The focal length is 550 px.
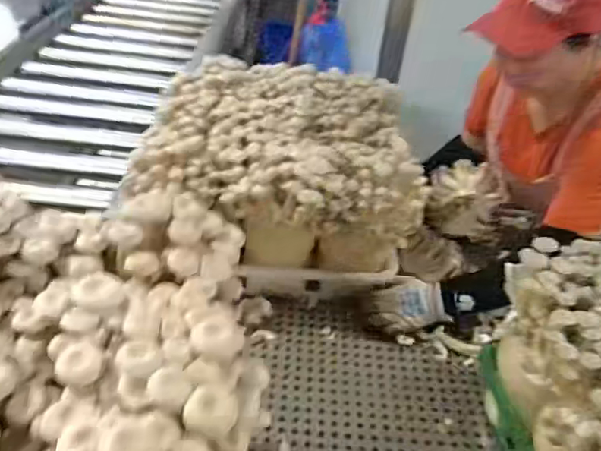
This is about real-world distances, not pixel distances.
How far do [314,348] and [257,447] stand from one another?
0.713ft

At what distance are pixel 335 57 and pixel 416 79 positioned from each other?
2.641 feet

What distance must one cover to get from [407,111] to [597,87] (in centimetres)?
90.4

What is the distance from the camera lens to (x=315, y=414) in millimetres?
860

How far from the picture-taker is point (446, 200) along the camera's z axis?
1.221 meters

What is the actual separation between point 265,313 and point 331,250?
0.556 feet

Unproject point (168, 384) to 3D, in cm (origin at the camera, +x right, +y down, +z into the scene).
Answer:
(-9.6, 11.5, 39.7)

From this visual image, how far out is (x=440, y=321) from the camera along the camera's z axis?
100.3 cm

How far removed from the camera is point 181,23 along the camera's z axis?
81.89 inches

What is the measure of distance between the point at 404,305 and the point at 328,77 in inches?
20.15

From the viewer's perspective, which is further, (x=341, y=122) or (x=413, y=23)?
(x=413, y=23)

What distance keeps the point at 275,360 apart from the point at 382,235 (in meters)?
0.284

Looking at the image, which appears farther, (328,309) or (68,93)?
(68,93)

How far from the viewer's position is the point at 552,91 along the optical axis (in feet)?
3.540

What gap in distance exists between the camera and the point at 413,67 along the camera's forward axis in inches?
73.76

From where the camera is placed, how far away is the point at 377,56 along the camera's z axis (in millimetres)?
2010

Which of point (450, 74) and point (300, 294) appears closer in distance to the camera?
point (300, 294)

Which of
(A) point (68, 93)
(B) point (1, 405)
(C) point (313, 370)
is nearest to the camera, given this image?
(B) point (1, 405)

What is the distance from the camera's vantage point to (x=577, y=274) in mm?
735

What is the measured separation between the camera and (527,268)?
0.788m

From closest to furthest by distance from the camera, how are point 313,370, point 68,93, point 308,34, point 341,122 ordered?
1. point 313,370
2. point 341,122
3. point 68,93
4. point 308,34

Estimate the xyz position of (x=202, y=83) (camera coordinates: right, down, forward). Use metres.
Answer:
(-0.196, -0.286, 1.100)

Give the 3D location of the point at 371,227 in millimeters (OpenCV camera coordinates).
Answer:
(123, 3, 951)
